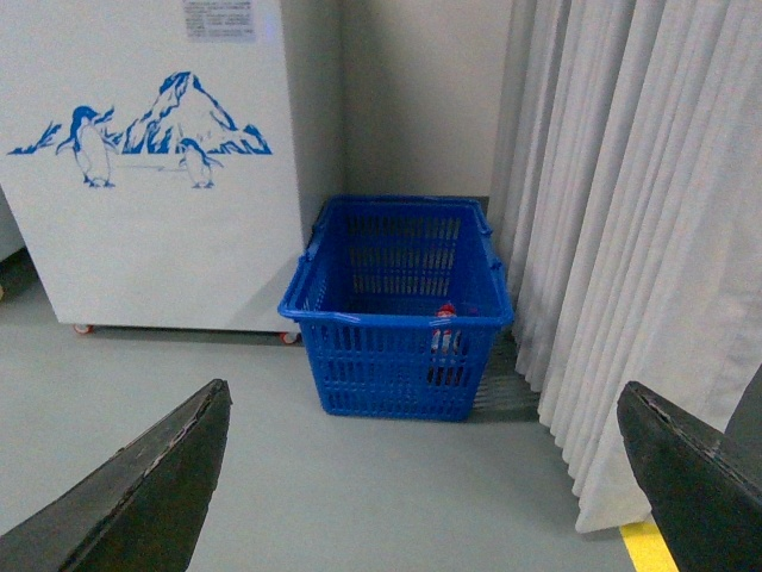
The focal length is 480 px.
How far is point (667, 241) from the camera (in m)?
0.433
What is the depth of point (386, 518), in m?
0.666
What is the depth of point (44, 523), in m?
0.063
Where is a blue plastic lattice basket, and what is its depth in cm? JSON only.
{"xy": [381, 371], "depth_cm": 74.9}
